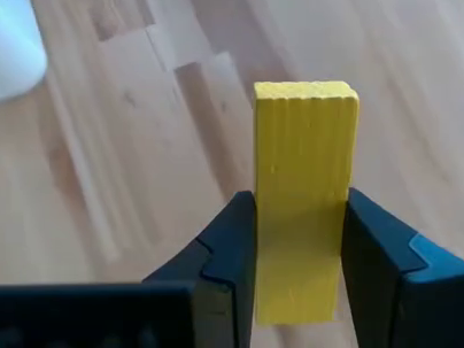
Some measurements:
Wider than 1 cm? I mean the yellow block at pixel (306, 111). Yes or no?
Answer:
yes
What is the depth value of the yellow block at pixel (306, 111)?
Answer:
It's roughly 8.3 cm from the lens.
